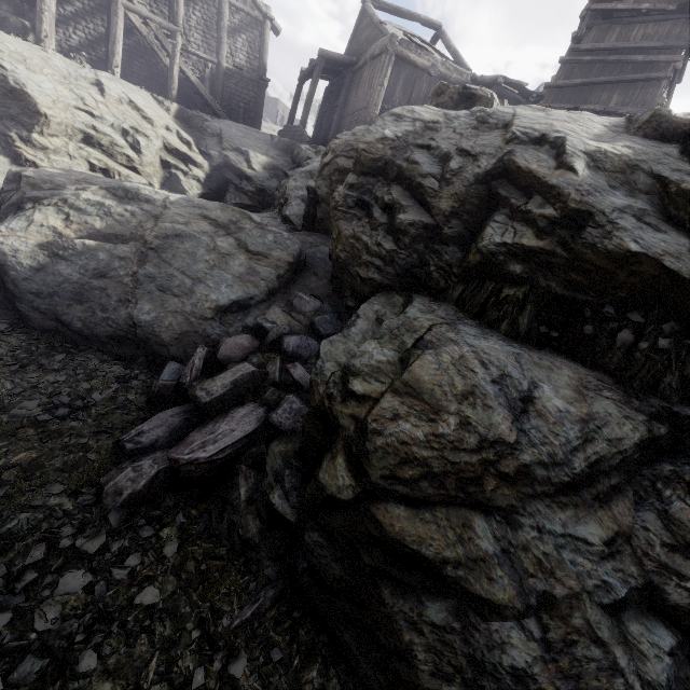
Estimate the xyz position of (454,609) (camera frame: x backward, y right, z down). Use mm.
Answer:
(-2984, 947, 2290)

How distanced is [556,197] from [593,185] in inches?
15.2

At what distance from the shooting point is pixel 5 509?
3812mm

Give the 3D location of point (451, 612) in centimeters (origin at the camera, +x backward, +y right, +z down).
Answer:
(-299, 92, 232)

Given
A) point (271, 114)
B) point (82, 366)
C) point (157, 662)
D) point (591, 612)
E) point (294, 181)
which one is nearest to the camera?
point (591, 612)

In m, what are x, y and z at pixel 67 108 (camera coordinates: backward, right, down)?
(-11.56, -9.30, -7.93)

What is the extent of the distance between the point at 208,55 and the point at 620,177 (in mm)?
22682

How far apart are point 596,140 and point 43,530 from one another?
27.3 ft

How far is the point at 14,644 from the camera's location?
288 cm

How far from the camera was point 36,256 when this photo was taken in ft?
21.5

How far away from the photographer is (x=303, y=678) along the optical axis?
327cm

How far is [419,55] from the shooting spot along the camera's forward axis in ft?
56.9

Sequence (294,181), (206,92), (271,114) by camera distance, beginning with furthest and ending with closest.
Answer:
(271,114) → (206,92) → (294,181)

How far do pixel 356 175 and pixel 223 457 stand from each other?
564 cm

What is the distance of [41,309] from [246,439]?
522 cm

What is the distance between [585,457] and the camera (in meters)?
3.32

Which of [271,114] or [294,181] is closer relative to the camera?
[294,181]

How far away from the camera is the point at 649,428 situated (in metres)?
3.57

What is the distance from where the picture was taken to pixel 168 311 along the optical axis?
6770mm

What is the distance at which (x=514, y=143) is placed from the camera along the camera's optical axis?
5102 millimetres

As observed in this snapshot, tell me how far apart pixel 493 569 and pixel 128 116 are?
1749 cm

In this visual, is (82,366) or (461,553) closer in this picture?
(461,553)

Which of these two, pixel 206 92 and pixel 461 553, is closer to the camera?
pixel 461 553
